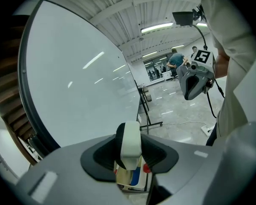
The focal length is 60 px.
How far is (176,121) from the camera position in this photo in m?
1.214

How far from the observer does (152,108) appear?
7.001ft

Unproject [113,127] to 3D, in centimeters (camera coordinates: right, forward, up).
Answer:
(-5.8, 24.5, -9.9)

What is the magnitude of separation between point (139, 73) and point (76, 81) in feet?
16.624

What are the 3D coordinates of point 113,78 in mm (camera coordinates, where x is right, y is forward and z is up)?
(-93, 395, 157)

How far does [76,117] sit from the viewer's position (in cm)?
12.7

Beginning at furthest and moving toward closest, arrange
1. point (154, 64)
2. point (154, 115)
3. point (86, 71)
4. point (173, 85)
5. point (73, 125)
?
point (154, 64) → point (173, 85) → point (154, 115) → point (86, 71) → point (73, 125)

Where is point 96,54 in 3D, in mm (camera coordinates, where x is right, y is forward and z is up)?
(-168, 278, 257)

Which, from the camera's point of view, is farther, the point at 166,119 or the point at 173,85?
the point at 173,85

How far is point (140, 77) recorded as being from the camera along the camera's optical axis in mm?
4717

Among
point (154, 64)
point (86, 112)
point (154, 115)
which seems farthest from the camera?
point (154, 64)

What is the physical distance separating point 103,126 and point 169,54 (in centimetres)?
608.0

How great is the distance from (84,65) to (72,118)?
189mm

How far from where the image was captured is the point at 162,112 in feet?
5.774

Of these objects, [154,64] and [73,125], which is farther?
[154,64]

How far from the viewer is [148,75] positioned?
179.88 inches

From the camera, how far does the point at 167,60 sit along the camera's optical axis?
3.910m

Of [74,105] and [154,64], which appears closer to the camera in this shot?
[74,105]

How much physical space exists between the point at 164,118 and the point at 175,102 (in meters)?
0.852

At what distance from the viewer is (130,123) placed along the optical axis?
108 mm

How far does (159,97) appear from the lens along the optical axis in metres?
2.789

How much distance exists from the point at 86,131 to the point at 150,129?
147.3 centimetres

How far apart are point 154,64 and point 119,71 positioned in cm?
492.6
